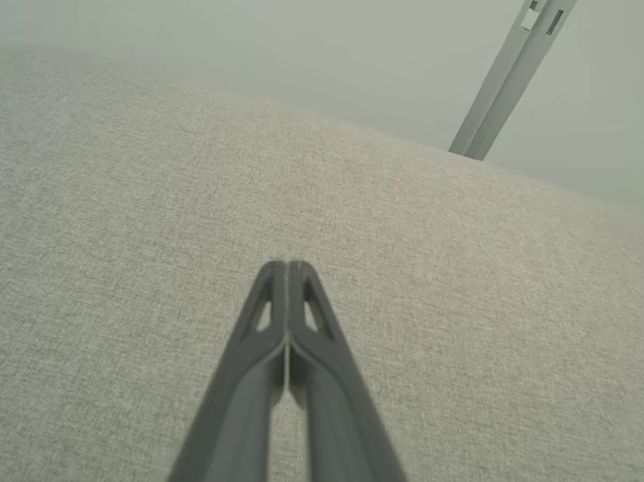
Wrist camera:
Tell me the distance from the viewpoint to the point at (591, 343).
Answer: 0.276 metres
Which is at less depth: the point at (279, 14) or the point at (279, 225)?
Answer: the point at (279, 225)
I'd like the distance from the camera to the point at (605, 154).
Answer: 0.809 metres
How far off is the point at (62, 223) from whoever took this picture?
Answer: 0.225 metres
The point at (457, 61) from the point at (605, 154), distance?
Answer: 0.318 metres
